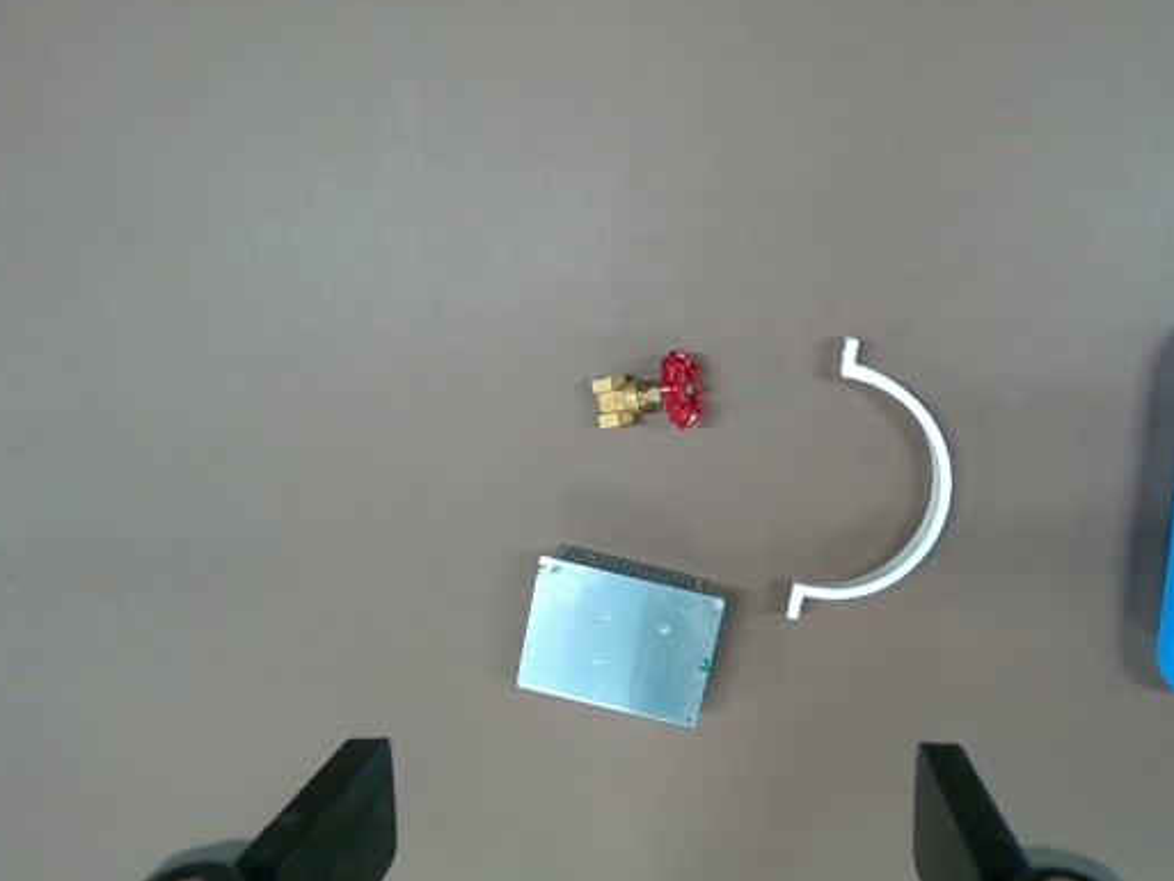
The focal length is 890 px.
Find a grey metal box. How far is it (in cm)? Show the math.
Position in the image: (623, 630)
Edges: (529, 612), (712, 656)
Span in the image = √((712 - 529)² + (656 - 612)²) = 188 px
Real span ≈ 12.9 cm
Distance from the camera = focal length × real span / span in the image = 890 × 12.9 / 188 = 61.1 cm
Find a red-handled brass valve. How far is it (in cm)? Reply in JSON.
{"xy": [623, 394], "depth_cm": 59.6}
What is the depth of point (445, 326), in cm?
61.8
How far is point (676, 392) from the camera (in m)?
0.572
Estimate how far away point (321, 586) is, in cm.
65.6
